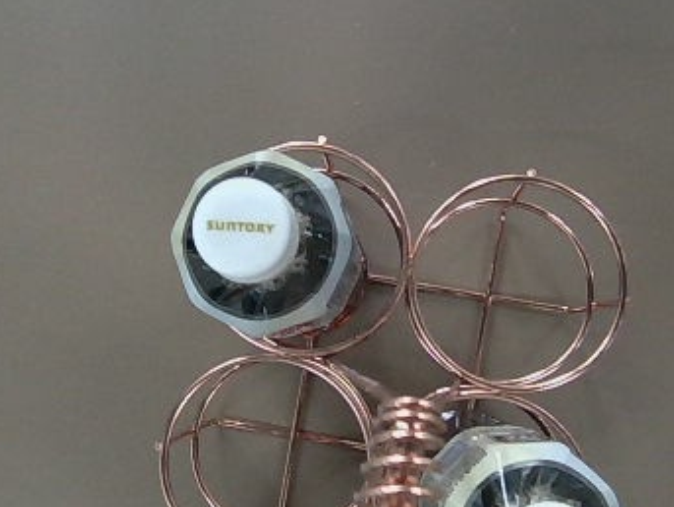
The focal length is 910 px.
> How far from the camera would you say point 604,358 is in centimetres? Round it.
47 centimeters.
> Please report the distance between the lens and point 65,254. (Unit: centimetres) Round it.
49 centimeters.
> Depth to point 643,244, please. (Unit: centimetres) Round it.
48 centimeters.
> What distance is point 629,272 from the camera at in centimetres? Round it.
48 centimeters.
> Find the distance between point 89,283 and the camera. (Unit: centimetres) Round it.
49 centimeters.
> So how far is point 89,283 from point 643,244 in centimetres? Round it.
29 centimeters.
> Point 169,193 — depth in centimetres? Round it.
49 centimeters.
